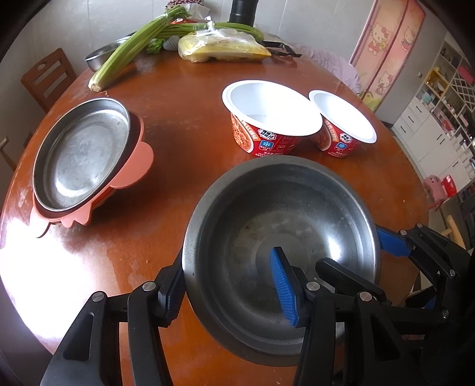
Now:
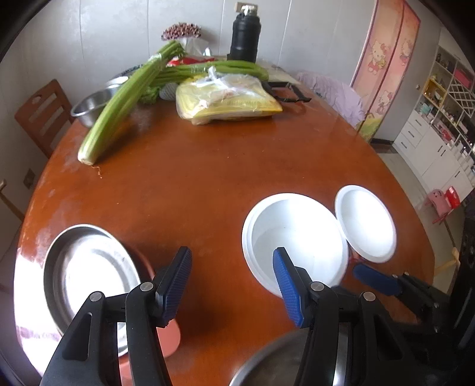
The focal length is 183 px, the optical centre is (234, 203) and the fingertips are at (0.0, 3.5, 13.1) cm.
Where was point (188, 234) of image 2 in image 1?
[179, 117]
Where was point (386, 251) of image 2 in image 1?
[368, 138]
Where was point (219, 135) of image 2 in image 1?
[214, 70]
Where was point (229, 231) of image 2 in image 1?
[215, 118]
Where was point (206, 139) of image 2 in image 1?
[203, 73]
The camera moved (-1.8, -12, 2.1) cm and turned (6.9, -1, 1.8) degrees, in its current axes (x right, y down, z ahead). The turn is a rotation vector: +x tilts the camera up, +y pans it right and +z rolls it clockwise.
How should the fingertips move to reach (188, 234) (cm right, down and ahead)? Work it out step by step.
In image 1: (179, 117)
Lens distortion: too large to triangulate
Depth by eye ≈ 21.0 cm
Right of the camera ≈ -5.4 cm
Down from the camera ≈ 3.7 cm
From the fingertips = (right, down, depth) - fingertips = (-5.4, 3.7, 21.0) - (0.0, 3.5, 13.1) = (-5.4, 0.2, 7.9) cm
Would the fingertips close on that exact spot? no
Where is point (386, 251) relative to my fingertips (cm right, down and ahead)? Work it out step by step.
In image 1: (368, 138)
Lens distortion: too large to triangulate
Depth by eye ≈ 15.8 cm
Right of the camera ≈ 18.4 cm
Down from the camera ≈ 5.9 cm
From the fingertips = (right, down, depth) - fingertips = (18.4, 5.9, 15.8) - (0.0, 3.5, 13.1) = (18.4, 2.4, 2.7) cm
Would the fingertips close on that exact spot? no
